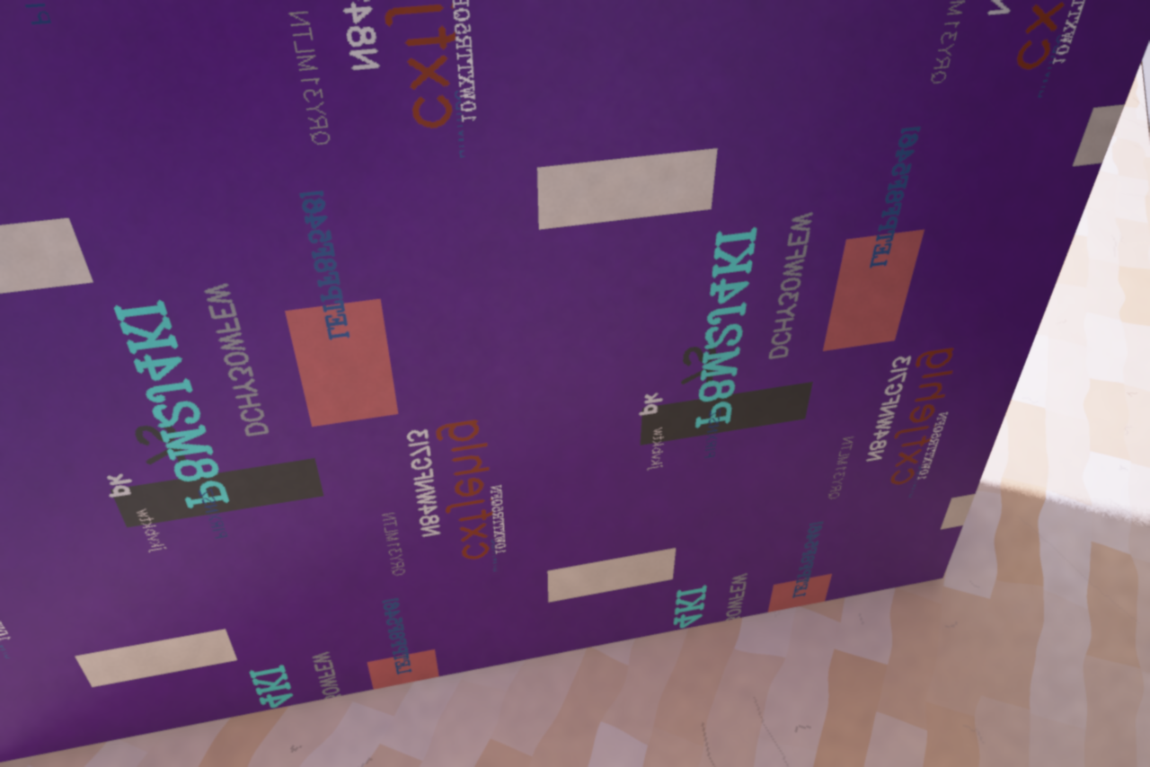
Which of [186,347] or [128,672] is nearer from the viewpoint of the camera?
[186,347]

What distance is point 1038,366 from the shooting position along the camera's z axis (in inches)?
15.68

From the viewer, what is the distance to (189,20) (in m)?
0.158

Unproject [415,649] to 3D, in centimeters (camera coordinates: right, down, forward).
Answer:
(-4.5, 7.5, 27.6)

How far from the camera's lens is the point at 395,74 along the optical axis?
0.171 m

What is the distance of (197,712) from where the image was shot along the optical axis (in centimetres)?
27.2

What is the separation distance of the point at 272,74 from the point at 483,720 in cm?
18.7

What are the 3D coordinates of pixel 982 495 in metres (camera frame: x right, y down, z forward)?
(0.143, 0.039, 0.344)

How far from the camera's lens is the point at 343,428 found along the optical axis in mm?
219

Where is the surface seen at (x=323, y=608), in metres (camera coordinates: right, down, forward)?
(-0.066, 0.059, 0.256)

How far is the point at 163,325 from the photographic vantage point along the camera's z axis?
0.629ft

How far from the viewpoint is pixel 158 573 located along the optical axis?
0.234 metres

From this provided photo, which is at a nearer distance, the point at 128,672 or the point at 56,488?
the point at 56,488

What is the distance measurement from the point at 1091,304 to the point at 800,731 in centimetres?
26.4

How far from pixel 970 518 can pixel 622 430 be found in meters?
0.161

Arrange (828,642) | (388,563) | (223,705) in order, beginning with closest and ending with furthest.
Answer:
(388,563) → (223,705) → (828,642)

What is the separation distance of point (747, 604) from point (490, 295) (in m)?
0.146

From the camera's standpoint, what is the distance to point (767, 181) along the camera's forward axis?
203 millimetres

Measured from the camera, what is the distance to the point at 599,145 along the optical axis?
0.618 ft

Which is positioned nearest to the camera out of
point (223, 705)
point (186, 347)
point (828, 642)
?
point (186, 347)

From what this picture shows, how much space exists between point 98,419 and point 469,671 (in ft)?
0.441

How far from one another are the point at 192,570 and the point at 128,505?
0.026 m
